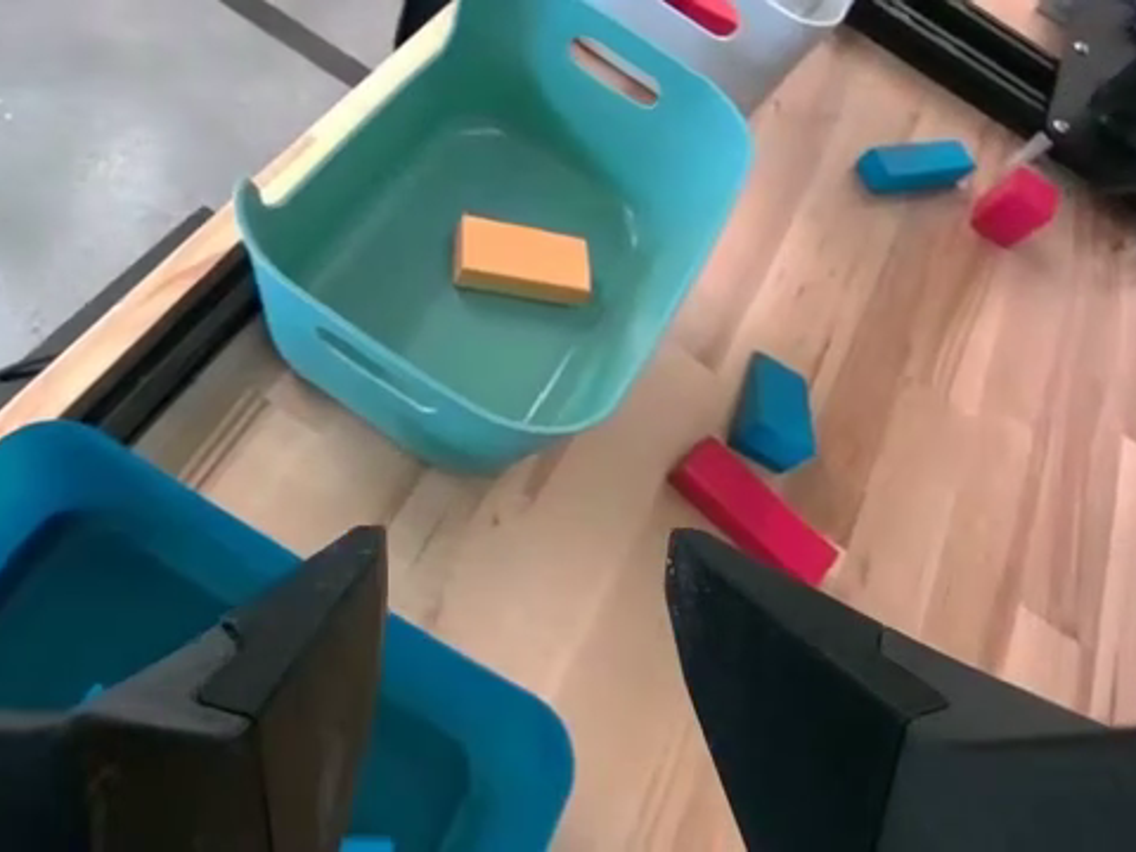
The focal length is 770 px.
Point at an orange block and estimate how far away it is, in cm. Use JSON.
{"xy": [526, 256], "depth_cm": 34.4}
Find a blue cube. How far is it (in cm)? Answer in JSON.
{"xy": [775, 412], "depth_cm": 34.4}
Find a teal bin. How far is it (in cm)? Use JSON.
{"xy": [398, 382], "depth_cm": 25.1}
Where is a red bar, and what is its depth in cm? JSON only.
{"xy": [751, 507], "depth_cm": 32.6}
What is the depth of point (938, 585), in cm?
35.2
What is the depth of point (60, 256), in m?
1.199
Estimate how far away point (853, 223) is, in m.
0.440
